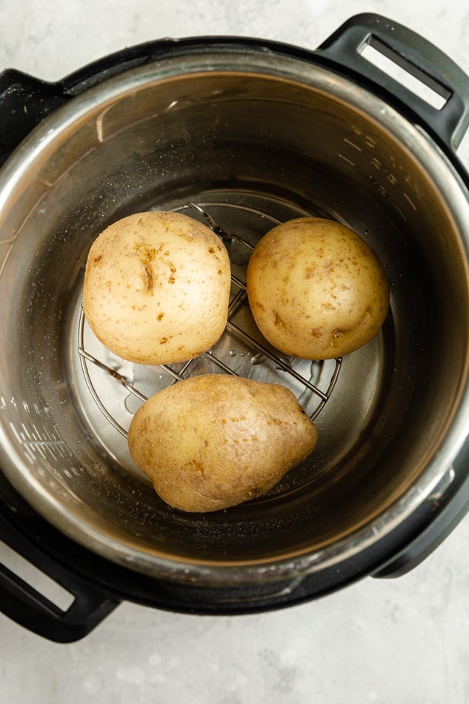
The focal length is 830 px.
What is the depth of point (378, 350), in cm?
53.9
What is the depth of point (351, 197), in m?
0.520
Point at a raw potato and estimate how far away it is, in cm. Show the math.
Location: (218, 439)
Endpoints: (131, 453), (315, 427)
Span in pixels = √((315 - 131)² + (453 - 427)²) = 186 px
Real span ≈ 10.4 cm
Distance = focal length × real span / span in pixels = 830 × 10.4 / 186 = 46.4 cm
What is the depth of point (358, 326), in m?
0.482
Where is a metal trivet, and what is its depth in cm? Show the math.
Location: (231, 328)
Endpoints: (80, 359), (340, 357)
Span in pixels = √((340 - 80)² + (359 - 357)²) = 260 px
Real span ≈ 16.8 cm
Distance = focal length × real span / span in pixels = 830 × 16.8 / 260 = 53.6 cm
